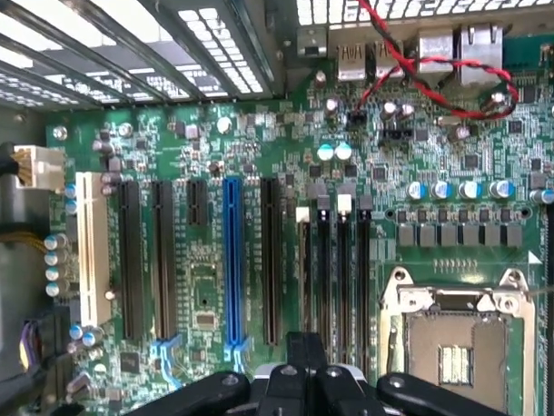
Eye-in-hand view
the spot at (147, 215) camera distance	0.207 m.
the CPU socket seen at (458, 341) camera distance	0.186 m.
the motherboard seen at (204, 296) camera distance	0.205 m.
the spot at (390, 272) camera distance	0.191 m.
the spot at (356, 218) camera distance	0.188 m.
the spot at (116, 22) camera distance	0.110 m.
